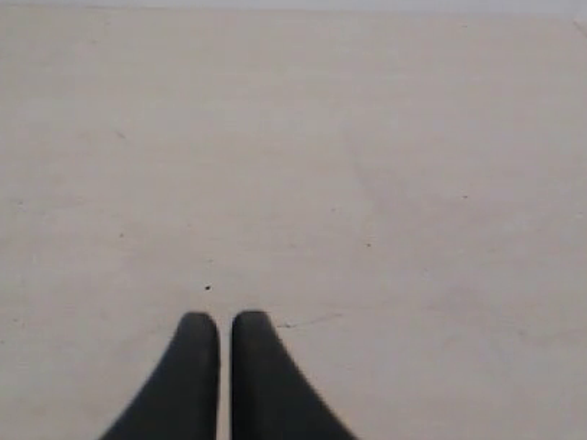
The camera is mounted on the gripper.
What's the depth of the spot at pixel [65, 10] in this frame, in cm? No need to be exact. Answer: 65
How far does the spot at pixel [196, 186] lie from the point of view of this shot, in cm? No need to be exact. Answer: 45
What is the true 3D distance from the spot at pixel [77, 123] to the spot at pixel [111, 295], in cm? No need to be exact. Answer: 18
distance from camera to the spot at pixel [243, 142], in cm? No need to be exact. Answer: 49
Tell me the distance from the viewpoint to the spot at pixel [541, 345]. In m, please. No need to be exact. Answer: 0.37
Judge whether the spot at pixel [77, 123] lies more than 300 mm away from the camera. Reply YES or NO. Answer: YES.
